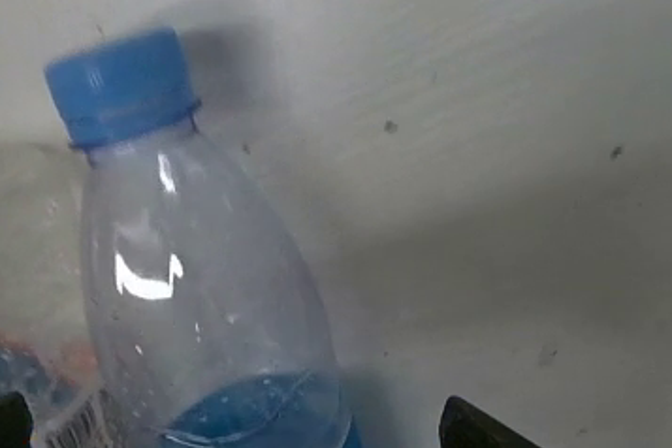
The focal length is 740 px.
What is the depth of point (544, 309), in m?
0.207
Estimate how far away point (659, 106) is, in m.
0.172
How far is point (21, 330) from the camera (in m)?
0.227
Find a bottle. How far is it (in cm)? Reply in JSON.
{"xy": [208, 319], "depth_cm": 19.6}
